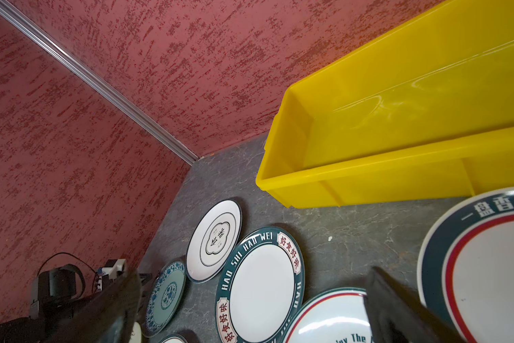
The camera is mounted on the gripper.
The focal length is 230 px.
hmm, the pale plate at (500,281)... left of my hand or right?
Right

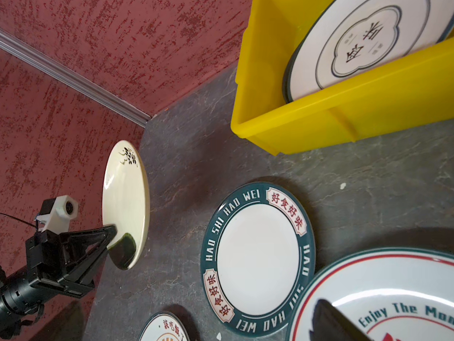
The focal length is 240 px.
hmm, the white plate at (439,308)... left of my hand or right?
Right

